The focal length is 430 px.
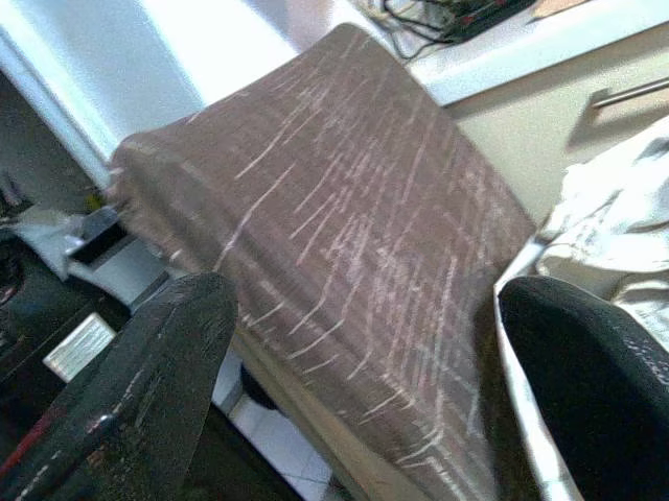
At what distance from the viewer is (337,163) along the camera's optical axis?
0.35m

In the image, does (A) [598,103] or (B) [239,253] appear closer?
(B) [239,253]

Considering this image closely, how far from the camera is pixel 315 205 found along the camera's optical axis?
0.997 ft

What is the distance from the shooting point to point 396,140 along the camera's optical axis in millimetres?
413

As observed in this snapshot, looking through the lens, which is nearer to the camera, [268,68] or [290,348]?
[290,348]

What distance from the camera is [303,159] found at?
323mm

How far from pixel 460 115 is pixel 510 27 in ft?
0.47

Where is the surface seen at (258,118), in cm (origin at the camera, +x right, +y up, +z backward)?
(-6.0, 10.1, -32.1)

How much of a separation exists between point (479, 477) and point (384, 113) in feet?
1.06

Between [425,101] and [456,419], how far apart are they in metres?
0.33

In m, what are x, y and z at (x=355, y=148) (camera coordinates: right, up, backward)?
(0.015, 0.090, -0.371)

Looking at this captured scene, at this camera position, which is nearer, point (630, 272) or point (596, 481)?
point (596, 481)

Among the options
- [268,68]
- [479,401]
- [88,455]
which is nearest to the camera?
[88,455]

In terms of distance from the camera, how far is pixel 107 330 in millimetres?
439

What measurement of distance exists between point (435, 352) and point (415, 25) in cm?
57.0

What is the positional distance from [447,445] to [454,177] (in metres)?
0.27

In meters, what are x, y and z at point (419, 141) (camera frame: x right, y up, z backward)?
(0.084, 0.113, -0.436)

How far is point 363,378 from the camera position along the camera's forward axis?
262 millimetres

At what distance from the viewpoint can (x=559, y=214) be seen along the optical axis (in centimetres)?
31.1

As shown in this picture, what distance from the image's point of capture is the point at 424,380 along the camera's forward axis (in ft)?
0.96

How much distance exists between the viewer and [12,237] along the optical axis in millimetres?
433

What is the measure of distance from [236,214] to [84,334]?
0.28 metres

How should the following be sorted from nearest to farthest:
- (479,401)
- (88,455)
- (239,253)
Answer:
(88,455) < (239,253) < (479,401)
